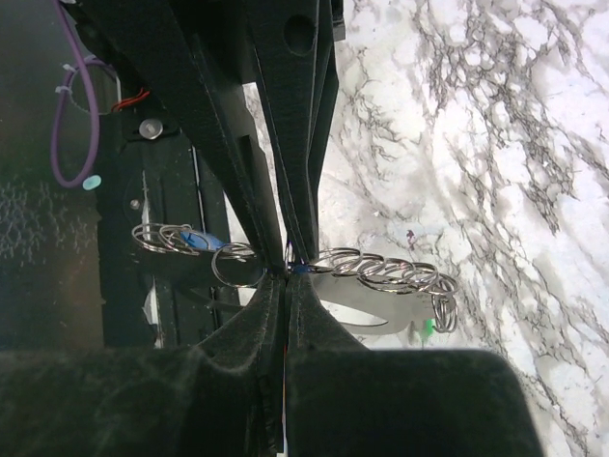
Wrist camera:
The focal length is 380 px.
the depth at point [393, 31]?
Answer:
52.5cm
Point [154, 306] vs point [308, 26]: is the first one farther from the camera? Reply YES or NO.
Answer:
YES
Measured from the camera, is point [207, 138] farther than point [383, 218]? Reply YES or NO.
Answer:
NO
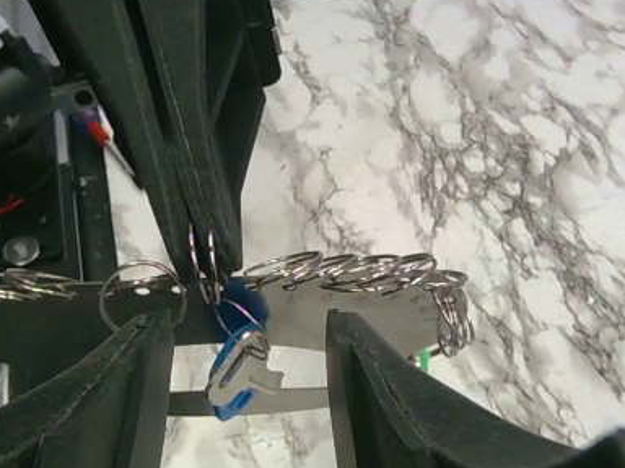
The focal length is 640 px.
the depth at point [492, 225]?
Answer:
61.1cm
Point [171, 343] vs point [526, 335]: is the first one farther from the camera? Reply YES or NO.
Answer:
NO
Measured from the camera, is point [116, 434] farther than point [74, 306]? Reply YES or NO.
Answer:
NO
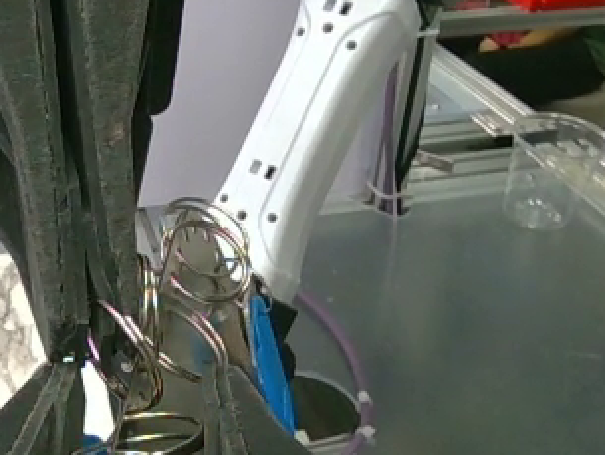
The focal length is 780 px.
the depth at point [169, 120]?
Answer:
73.8cm
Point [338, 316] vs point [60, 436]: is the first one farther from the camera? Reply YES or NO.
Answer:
YES
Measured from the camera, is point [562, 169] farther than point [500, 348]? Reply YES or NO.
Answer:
YES
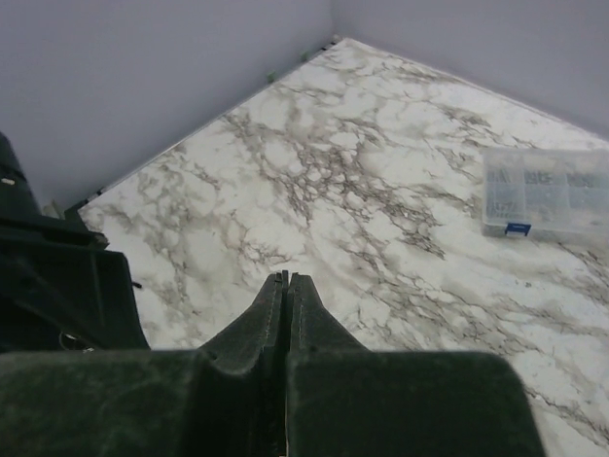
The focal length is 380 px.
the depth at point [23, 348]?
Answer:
21.0cm
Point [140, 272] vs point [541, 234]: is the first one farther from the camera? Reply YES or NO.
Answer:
YES
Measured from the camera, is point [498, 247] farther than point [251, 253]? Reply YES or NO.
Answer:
NO
